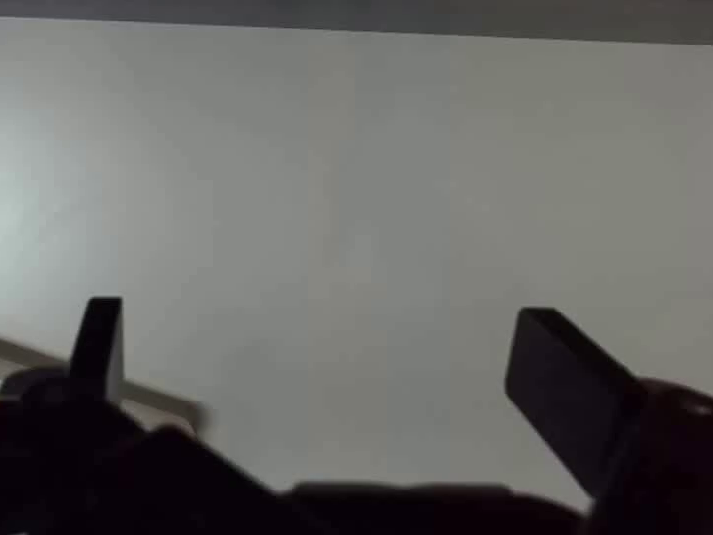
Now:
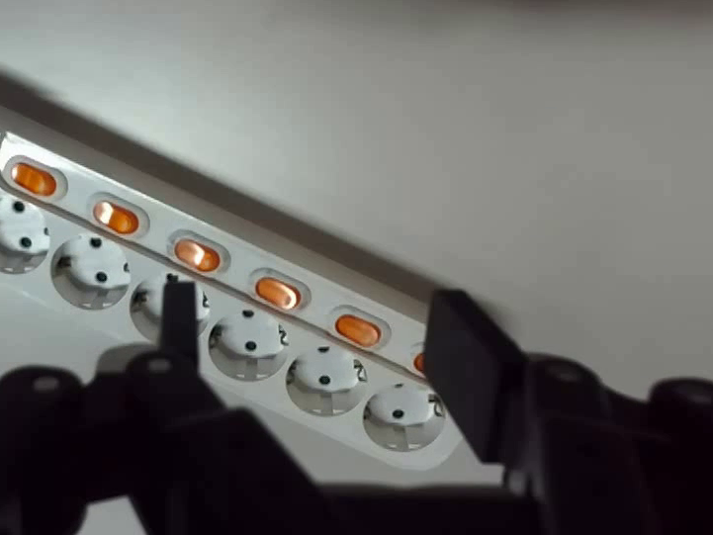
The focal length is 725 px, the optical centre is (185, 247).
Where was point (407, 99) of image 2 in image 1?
[134, 280]
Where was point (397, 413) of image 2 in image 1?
hidden
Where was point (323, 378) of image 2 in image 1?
hidden
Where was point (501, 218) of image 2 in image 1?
[202, 347]
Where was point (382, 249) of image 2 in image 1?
[128, 374]
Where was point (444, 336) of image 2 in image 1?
on the gripper
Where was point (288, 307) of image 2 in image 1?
hidden
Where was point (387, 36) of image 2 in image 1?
[117, 243]
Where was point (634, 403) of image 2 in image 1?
on the gripper
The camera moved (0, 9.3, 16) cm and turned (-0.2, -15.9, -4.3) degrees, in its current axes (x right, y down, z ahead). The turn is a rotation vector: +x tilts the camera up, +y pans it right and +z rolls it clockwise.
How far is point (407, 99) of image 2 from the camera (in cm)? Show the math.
Same point in image 1: (134, 280)
Lens distortion: small
Corrected for the turn = (134, 280) rotated by (0.2, 15.9, 4.3) degrees = (335, 282)
Parallax in y = 282 - 99 = 183 px
Pixels from centre = 282 - 247 = 35 px
Depth = (focal length × move down - pixels from centre × move ahead) / parallax = (725 × 9.3 - 35 × 16) / 183 = (6742.5 - 560) / 183 = 6182.5 / 183 = 33.8 cm
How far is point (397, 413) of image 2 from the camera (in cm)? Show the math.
Same point in image 1: hidden, so can't triangulate
Depth by eye ≈ 37.1 cm
